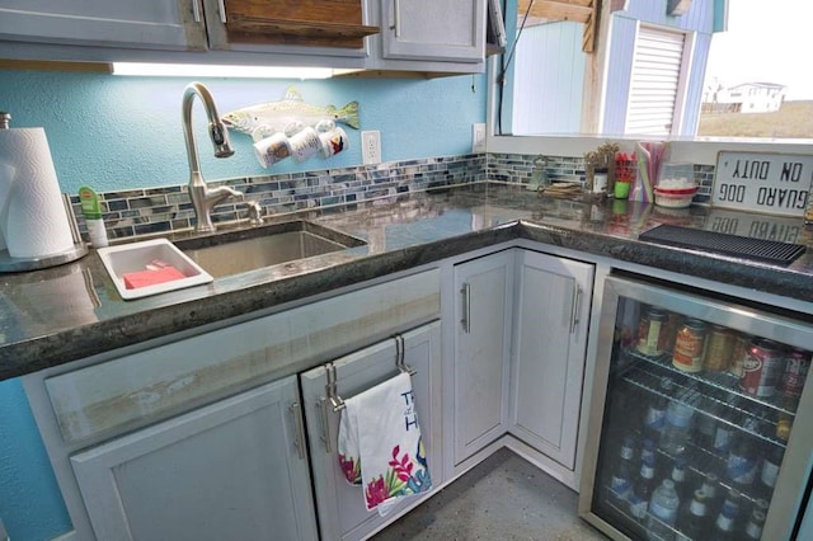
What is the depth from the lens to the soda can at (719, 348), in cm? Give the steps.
Opposite edges: (722, 327), (715, 371)
True span across the view ≈ 10.9 cm
Span in the image = √((722 - 715)² + (371 - 327)²) = 45 px
Focal length ≈ 450 px
Distance from the camera = focal length × true span / span in the image = 450 × 10.9 / 45 = 109.0 cm
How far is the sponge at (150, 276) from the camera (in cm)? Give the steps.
Opposite edges: (124, 284), (182, 272)
True span across the view ≈ 14.4 cm
Span in the image = √((182 - 124)² + (284 - 272)²) = 59 px
Distance from the camera = focal length × true span / span in the image = 450 × 14.4 / 59 = 109.8 cm
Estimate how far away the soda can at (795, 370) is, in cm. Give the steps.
Opposite edges: (802, 350), (787, 394)
True span across the view ≈ 9.5 cm
Span in the image = √((802 - 787)² + (394 - 350)²) = 46 px
Distance from the camera = focal length × true span / span in the image = 450 × 9.5 / 46 = 92.9 cm
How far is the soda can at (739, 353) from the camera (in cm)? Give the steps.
Opposite edges: (744, 334), (736, 377)
True span across the view ≈ 10.3 cm
Span in the image = √((744 - 736)² + (377 - 334)²) = 44 px
Distance from the camera = focal length × true span / span in the image = 450 × 10.3 / 44 = 105.3 cm
